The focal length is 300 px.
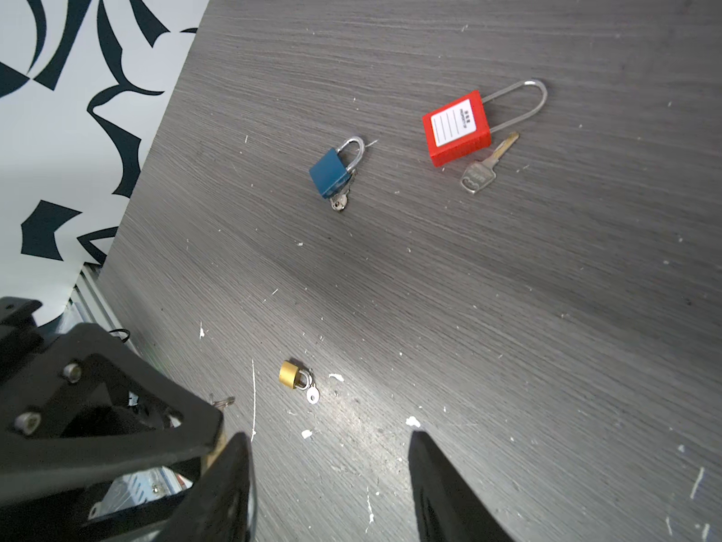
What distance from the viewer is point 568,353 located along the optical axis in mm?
214

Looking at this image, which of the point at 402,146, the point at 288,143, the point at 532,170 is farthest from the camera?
the point at 288,143

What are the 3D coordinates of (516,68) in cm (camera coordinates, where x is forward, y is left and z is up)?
(26.0, -12.4, 15.3)

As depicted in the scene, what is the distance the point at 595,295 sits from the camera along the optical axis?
214mm

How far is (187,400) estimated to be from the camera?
0.401 feet

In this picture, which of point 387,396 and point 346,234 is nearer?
point 387,396

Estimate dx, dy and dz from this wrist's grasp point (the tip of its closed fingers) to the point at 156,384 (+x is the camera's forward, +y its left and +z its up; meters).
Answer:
(0.030, 0.078, 0.006)

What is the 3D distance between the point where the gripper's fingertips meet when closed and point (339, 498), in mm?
214

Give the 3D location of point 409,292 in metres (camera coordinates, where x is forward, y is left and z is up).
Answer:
(0.266, -0.040, -0.017)

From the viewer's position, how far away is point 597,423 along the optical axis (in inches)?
7.93

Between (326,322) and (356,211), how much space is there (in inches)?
4.20

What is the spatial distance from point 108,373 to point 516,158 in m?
0.29

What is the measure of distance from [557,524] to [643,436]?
7.2cm

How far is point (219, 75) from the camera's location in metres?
0.45

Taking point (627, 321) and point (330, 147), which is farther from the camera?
point (330, 147)

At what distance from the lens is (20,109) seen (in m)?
0.41

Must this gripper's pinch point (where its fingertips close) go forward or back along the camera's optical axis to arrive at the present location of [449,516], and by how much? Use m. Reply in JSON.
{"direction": "back", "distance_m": 0.027}

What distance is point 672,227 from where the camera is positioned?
0.671 ft

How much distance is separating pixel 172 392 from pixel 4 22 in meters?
0.61

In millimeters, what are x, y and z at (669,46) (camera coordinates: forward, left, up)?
(222, -199, 137)

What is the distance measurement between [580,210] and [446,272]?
9.6cm

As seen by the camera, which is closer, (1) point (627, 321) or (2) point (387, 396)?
(1) point (627, 321)

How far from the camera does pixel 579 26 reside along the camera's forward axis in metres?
0.25

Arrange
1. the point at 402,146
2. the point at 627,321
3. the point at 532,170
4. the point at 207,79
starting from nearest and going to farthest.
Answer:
the point at 627,321 → the point at 532,170 → the point at 402,146 → the point at 207,79

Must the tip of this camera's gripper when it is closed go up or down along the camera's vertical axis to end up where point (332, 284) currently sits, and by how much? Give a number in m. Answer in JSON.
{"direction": "up", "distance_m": 0.039}

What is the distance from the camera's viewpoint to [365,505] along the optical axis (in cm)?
25.1
